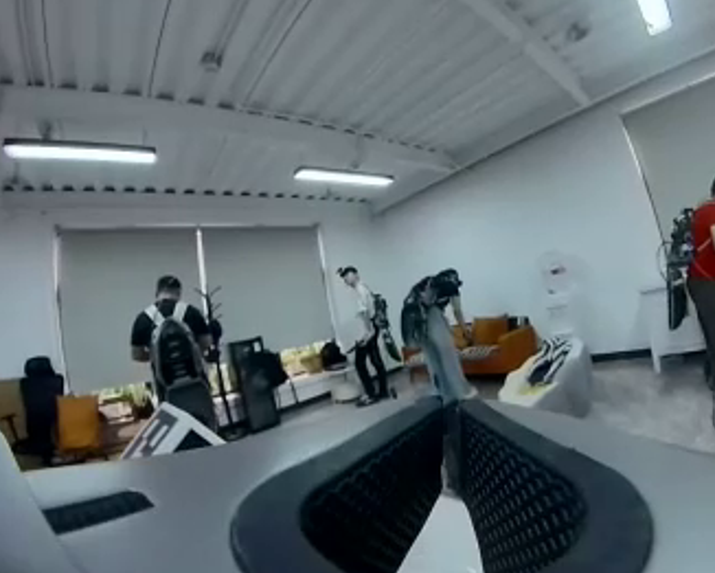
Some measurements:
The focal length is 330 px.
What's the depth to the spot at pixel [242, 433]? No need to be exact. Spell it out. -> Twelve feet
Tell me how far into the scene the spot at pixel [661, 356] sits, measured from the camera. No need to be exact. Spell it out. -> Seven feet
At what distance from the camera does the spot at pixel [378, 45] appear? No need to be exact. Spell it out. -> Six feet
Who is nearer to the camera, the spot at pixel [299, 240] or the spot at pixel [580, 391]? -> The spot at pixel [580, 391]
ok so the spot at pixel [415, 80] and the spot at pixel [330, 361], which one is further away from the camera in this shot -> The spot at pixel [330, 361]
